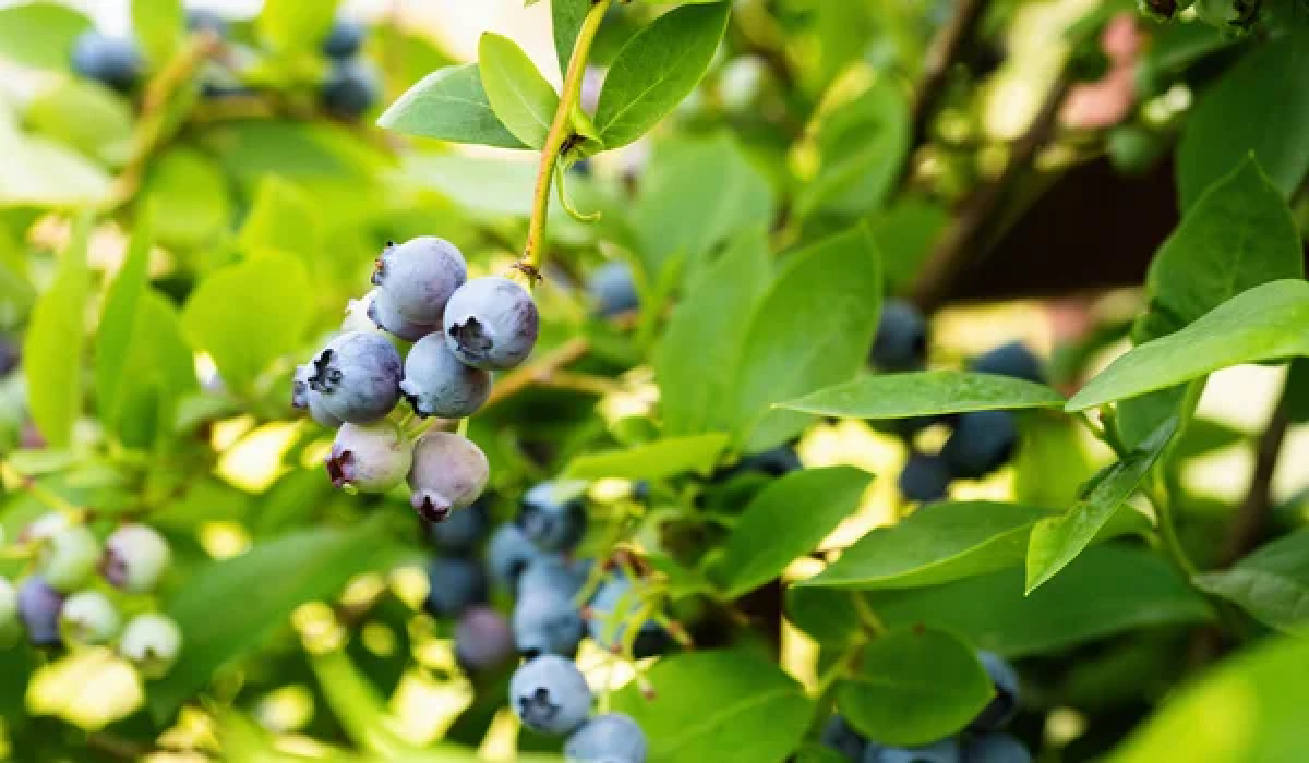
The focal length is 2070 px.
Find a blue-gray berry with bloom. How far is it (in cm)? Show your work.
Pixel: (491, 323)
Edges: (450, 297), (531, 352)
Size in the image = √((531 − 450)² + (352 − 297)²) = 98 px
Physical size ≈ 1.3 cm
Depth = focal length × physical size ÷ size in the image = 2070 × 1.3 ÷ 98 = 27.5 cm
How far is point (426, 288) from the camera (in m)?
0.290
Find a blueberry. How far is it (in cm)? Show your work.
Pixel: (356, 378)
Edges: (345, 334), (369, 421)
Size in the image = √((369 − 345)² + (421 − 334)²) = 90 px
Physical size ≈ 1.3 cm
Depth = focal length × physical size ÷ size in the image = 2070 × 1.3 ÷ 90 = 29.9 cm
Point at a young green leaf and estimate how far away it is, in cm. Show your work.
Pixel: (923, 395)
Edges: (777, 404), (1061, 395)
Size in the image = √((1061 − 777)² + (404 − 395)²) = 284 px
Physical size ≈ 4.0 cm
Depth = focal length × physical size ÷ size in the image = 2070 × 4.0 ÷ 284 = 29.2 cm
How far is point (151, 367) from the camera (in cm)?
41.3
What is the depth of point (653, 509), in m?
0.370
